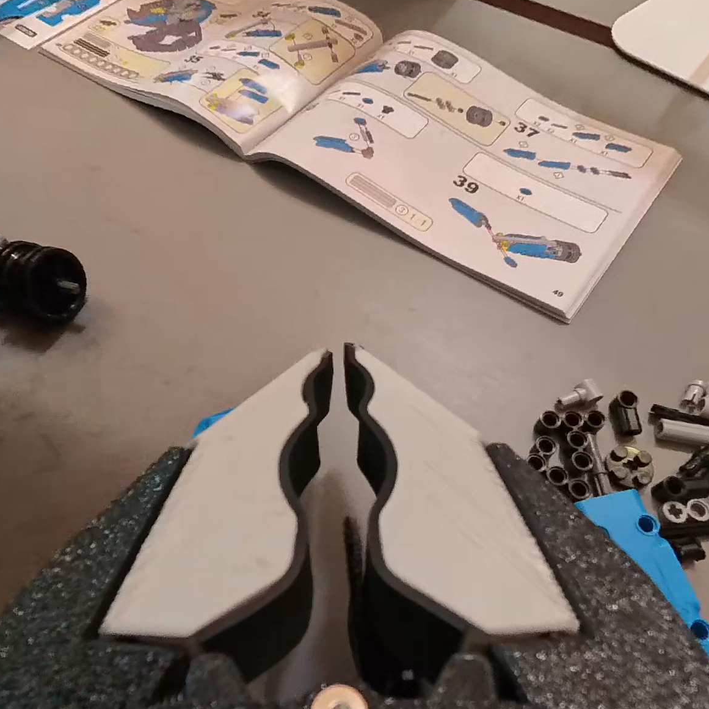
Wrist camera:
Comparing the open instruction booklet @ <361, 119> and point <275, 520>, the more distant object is the open instruction booklet @ <361, 119>.
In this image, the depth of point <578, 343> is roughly 205 millimeters.
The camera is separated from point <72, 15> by 360 millimeters.
